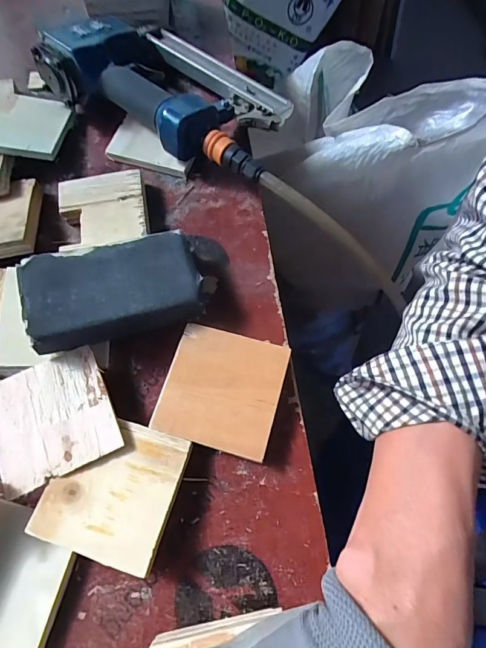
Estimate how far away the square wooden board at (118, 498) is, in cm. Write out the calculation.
Endpoints: (132, 422), (85, 557)
Actual size ≈ 10.0 cm
Size in the image = sqrt((132 - 85)^2 + (557 - 422)^2) = 143 px
Focal length ≈ 380 px
Depth = focal length * actual size / size in the image = 380 * 10.0 / 143 = 26.6 cm
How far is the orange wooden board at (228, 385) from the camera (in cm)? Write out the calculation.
Endpoints: (238, 335), (205, 446)
Actual size ≈ 9.3 cm
Size in the image = sqrt((238 - 205)^2 + (446 - 335)^2) = 116 px
Depth = focal length * actual size / size in the image = 380 * 9.3 / 116 = 30.5 cm
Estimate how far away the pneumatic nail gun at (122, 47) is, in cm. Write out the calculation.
Endpoints: (69, 23), (269, 127)
Actual size ≈ 23.8 cm
Size in the image = sqrt((269 - 69)^2 + (127 - 23)^2) = 225 px
Depth = focal length * actual size / size in the image = 380 * 23.8 / 225 = 40.2 cm
